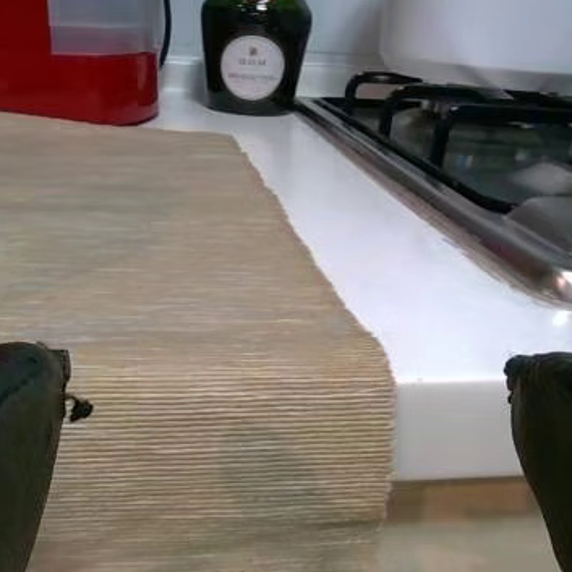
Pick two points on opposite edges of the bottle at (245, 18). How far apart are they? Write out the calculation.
True size ≈ 9.4 cm
Edge pixels: (201, 18), (310, 18)
Size in pixels = 310 - 201 = 109 px
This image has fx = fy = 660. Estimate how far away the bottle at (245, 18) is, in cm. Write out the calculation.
Distance = focal length · true size / size in pixels = 660 · 9.4 / 109 = 56.9 cm
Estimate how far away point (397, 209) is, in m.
0.323
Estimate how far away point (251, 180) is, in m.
0.355
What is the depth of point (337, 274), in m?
0.246
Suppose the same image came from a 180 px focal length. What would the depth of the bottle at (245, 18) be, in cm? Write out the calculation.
Distance = focal length · true size / size in pixels = 180 · 9.4 / 109 = 15.5 cm
